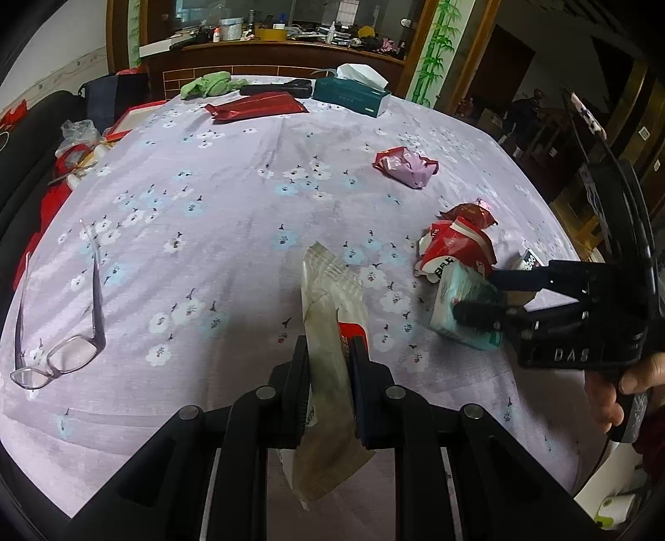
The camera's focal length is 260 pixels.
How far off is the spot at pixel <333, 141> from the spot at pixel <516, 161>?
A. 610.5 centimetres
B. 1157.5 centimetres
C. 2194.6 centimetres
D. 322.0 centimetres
D. 322.0 centimetres

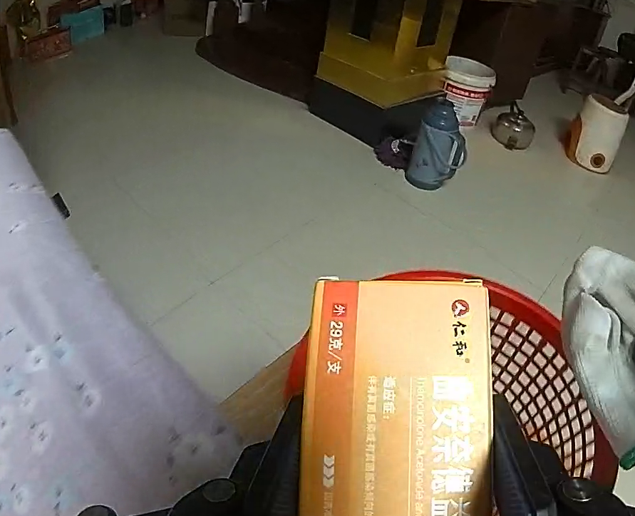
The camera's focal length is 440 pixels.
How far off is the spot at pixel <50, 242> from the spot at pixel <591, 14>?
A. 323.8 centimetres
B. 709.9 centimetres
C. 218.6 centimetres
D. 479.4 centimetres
D. 479.4 centimetres

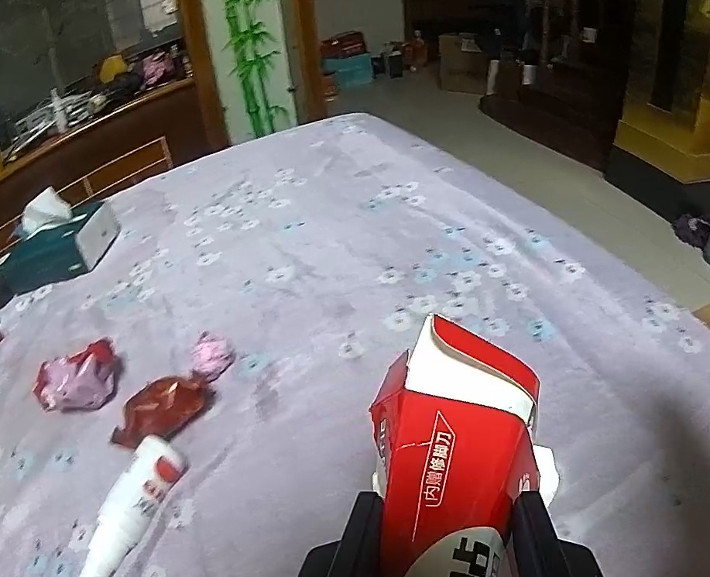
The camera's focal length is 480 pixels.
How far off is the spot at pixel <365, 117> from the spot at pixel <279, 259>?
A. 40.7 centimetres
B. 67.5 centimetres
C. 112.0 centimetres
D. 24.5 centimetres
A. 40.7 centimetres

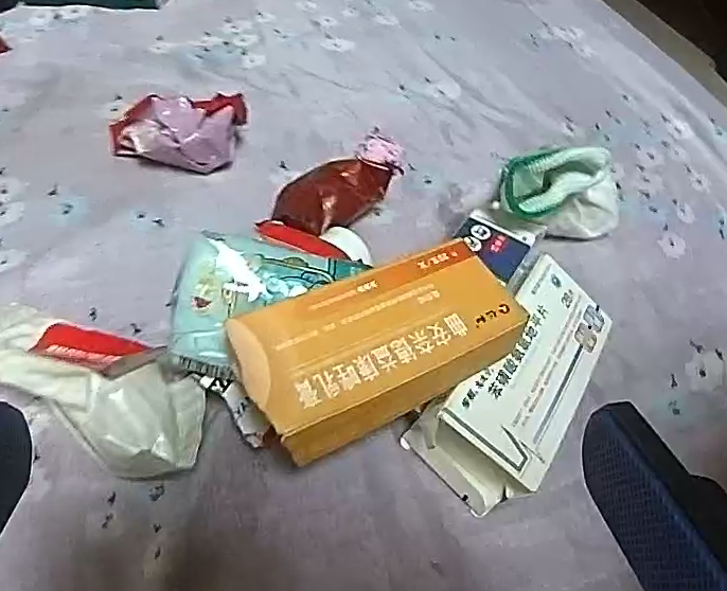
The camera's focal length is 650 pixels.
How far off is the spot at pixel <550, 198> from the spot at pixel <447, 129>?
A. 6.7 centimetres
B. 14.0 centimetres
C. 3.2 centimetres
B. 14.0 centimetres

